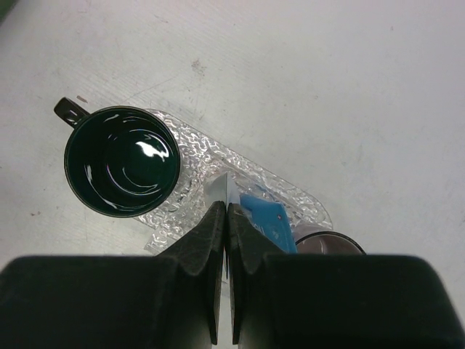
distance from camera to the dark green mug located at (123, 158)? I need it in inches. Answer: 11.8 in
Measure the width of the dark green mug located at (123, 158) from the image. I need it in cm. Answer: 8.8 cm
